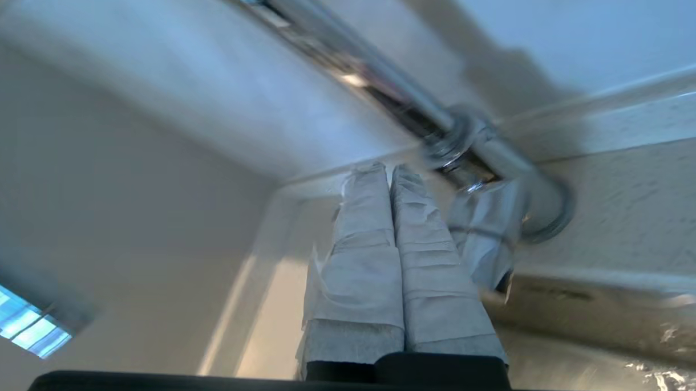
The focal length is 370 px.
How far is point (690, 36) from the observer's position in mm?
177

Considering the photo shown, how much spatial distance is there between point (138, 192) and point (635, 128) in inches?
20.58

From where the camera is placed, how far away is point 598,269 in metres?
0.226

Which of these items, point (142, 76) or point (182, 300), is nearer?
point (142, 76)

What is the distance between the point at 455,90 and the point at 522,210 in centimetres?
9.7

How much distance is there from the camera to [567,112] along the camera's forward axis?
23.8 centimetres

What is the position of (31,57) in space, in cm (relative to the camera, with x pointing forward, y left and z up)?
(43.1, 37.1, 16.2)

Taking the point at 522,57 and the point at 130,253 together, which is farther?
the point at 130,253

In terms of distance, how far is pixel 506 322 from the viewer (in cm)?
45.6

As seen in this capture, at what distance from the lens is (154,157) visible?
49.4 centimetres

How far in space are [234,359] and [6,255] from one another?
297 mm

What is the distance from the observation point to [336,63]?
0.568ft

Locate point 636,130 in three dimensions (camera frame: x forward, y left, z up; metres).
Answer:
(0.222, -0.178, 0.040)

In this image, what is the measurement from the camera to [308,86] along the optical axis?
318 millimetres

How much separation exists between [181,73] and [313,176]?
20.5cm

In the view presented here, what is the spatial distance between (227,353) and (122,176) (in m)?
0.281

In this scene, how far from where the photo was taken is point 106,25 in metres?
0.335

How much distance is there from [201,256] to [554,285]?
17.45 inches

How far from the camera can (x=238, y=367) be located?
515mm

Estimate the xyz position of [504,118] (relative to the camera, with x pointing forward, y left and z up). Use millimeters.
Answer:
(269, -115, 57)
